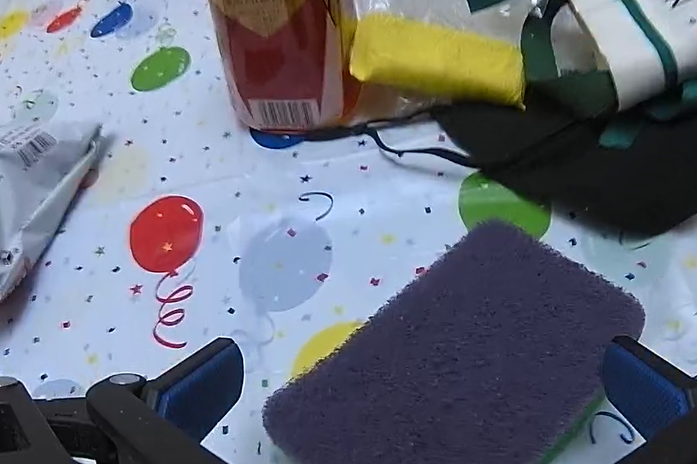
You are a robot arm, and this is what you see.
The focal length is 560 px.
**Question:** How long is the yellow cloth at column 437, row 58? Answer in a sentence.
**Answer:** A ruler laid along the yellow cloth at column 437, row 58 would read about 88 mm.

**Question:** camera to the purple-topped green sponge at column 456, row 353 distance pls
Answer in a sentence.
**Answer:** The purple-topped green sponge at column 456, row 353 appears at a camera distance of 162 mm.

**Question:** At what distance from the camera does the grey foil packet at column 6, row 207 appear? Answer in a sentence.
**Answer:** The grey foil packet at column 6, row 207 has a depth from the camera of 215 mm.

